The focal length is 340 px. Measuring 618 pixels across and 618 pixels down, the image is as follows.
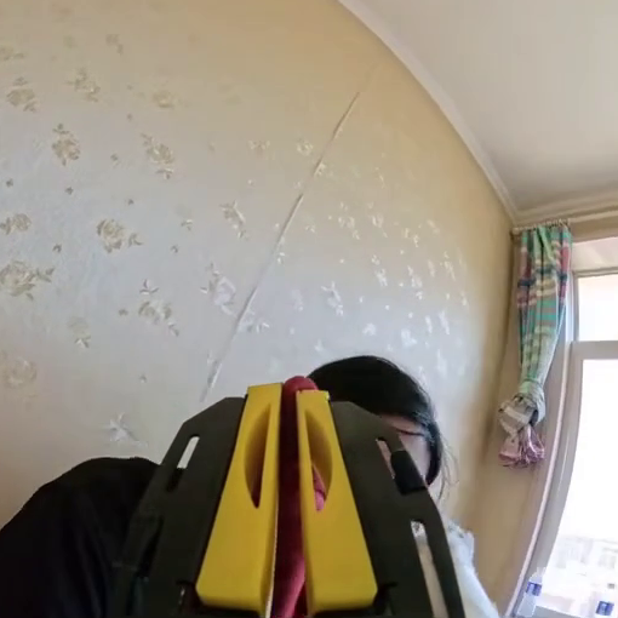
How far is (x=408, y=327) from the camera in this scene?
1.086m

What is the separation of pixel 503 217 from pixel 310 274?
5.365ft

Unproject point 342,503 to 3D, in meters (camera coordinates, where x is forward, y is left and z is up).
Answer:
(0.068, -0.008, -0.043)

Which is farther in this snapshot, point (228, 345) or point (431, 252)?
point (431, 252)

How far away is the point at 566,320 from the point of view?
149.0cm

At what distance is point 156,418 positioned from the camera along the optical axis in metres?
0.530

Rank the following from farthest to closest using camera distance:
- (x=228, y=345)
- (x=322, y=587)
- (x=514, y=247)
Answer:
(x=514, y=247), (x=228, y=345), (x=322, y=587)

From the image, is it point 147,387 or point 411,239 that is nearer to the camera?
point 147,387

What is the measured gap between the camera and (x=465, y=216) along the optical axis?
1.508 metres

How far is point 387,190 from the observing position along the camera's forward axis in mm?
1111

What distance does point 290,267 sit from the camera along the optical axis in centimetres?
79.4

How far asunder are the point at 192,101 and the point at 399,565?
2.849ft

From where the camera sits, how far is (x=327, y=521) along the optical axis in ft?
0.207

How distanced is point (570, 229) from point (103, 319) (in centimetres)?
220.1

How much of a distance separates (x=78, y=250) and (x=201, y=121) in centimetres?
40.0

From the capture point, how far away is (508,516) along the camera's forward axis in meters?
1.187

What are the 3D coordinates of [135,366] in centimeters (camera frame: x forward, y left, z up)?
(52.3, 29.3, -8.6)

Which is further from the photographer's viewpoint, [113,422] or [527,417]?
[527,417]

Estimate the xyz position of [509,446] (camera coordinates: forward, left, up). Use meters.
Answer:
(1.279, -0.907, -0.557)

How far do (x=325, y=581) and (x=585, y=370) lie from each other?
198.4 cm

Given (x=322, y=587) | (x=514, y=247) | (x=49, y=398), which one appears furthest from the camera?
(x=514, y=247)

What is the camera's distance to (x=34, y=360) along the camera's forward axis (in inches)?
16.24

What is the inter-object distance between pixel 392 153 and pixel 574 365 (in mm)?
1361
